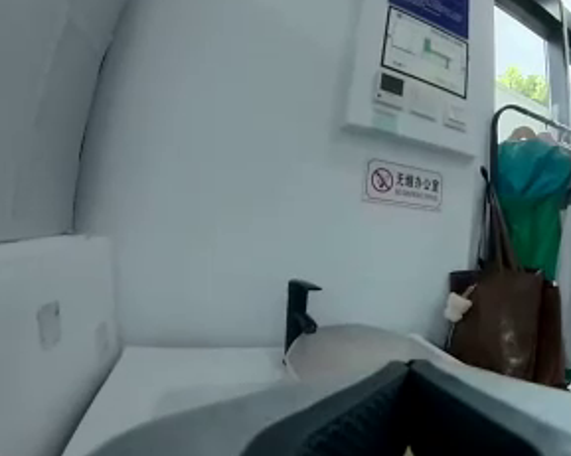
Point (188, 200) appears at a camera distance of 26.8 in.
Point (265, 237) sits 27.9 in from the camera.
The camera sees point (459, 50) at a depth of 28.7 in.
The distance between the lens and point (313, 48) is 27.9 in.
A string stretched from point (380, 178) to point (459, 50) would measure 19.9 in.
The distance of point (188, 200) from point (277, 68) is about 14.5 in.
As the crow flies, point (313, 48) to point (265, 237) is 19.2 in.
